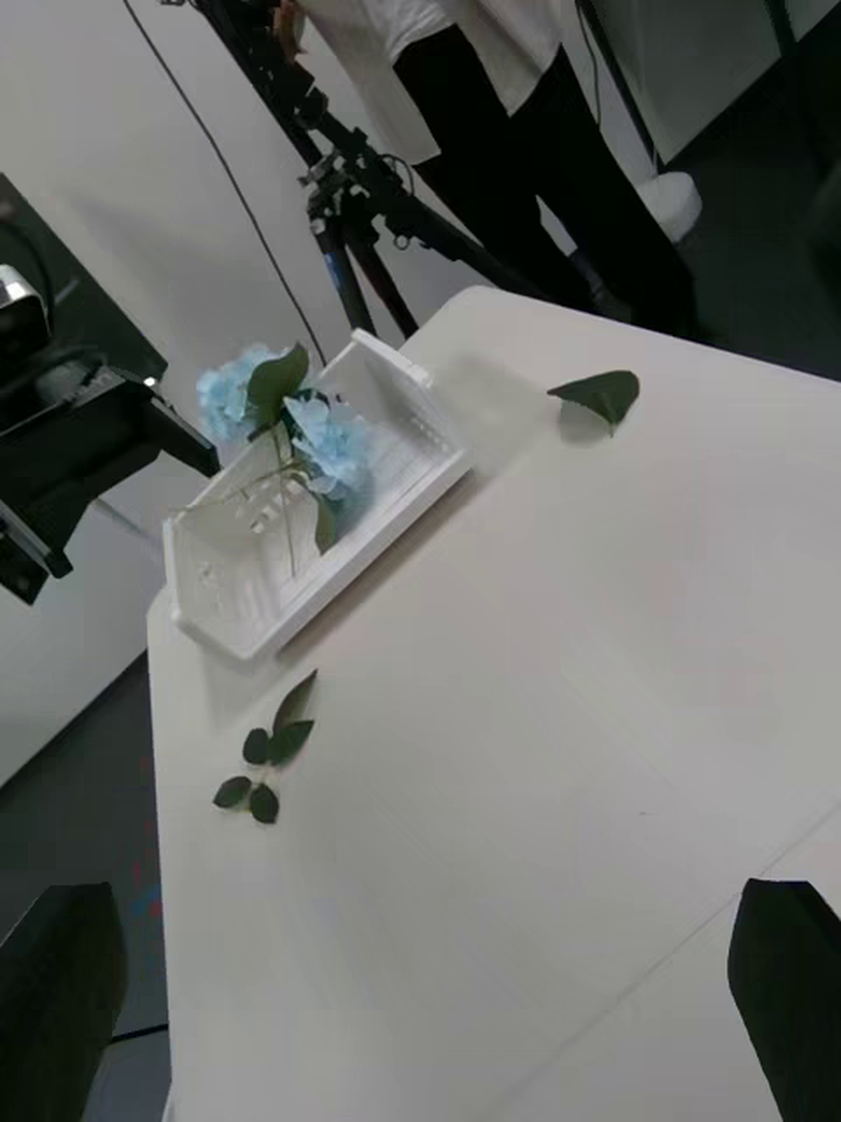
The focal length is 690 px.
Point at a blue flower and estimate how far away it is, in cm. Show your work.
Pixel: (337, 442)
Endpoints: (323, 403), (344, 497)
Span in the image = √((344 - 323)² + (497 - 403)²) = 96 px
Physical span ≈ 11.2 cm
Distance from the camera = focal length × physical span / span in the image = 690 × 11.2 / 96 = 80.5 cm
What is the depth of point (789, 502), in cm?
47.8
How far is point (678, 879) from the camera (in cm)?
37.9
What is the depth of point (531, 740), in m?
0.495
